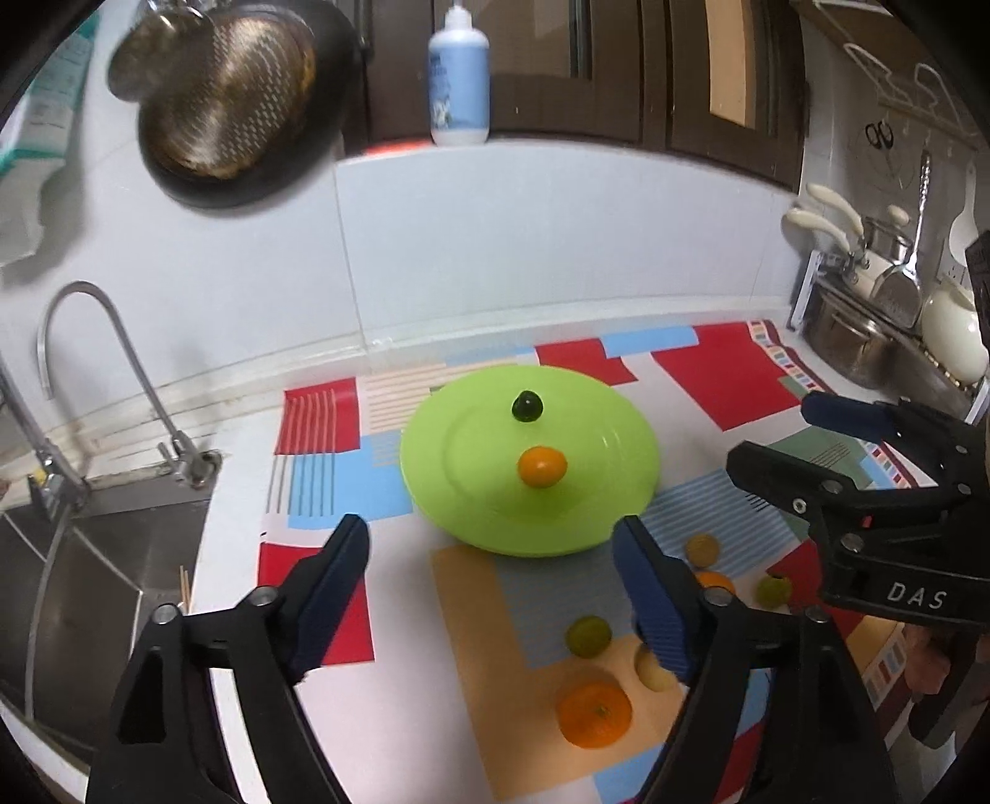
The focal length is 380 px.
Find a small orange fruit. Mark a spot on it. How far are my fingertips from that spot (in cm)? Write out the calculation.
Where the fingertips would meet: pixel (490, 518), depth ≈ 13.1 cm
Small orange fruit: pixel (541, 467), depth ≈ 28.7 cm
Ahead = object depth − fingertip depth = 28.7 − 13.1 = 15.6 cm
Right of the fingertips ≈ 3.9 cm
Down from the fingertips ≈ 0.2 cm
Straight-line distance = √(ahead² + right² + down²) = √(15.6² + 3.9² + 0.2²) = 16.1 cm
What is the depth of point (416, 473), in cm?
29.4
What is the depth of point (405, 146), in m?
0.30
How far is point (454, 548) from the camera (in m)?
0.26
